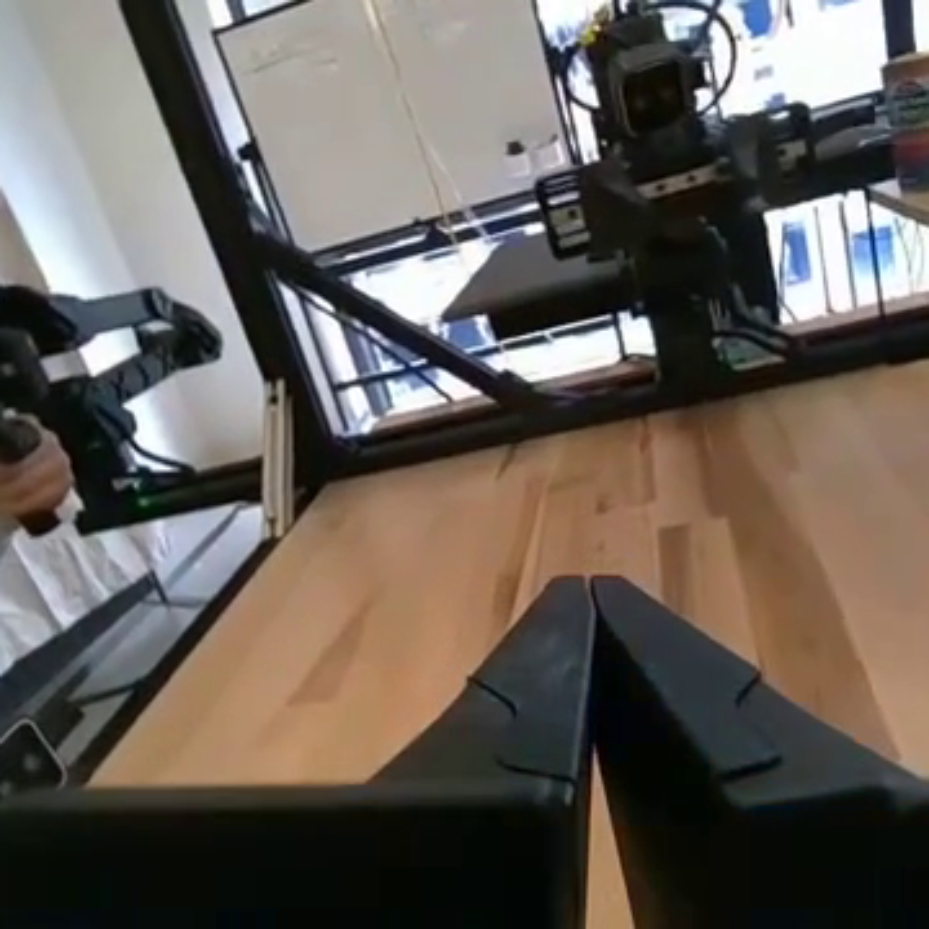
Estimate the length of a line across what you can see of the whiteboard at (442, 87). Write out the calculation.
Real size ~ 116.3 cm
Edges: (257, 141), (543, 59)
Size in pixels = sqrt((543 - 257)**2 + (141 - 59)**2) = 298 px
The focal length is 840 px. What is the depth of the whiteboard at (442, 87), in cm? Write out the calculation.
Distance = focal length * real size / size in pixels = 840 * 116.3 / 298 = 327.8 cm
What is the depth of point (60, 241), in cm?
284.9
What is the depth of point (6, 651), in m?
2.187
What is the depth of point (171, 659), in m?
0.556
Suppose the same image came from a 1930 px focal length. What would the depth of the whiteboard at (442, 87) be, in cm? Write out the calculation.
Distance = focal length * real size / size in pixels = 1930 * 116.3 / 298 = 753.2 cm
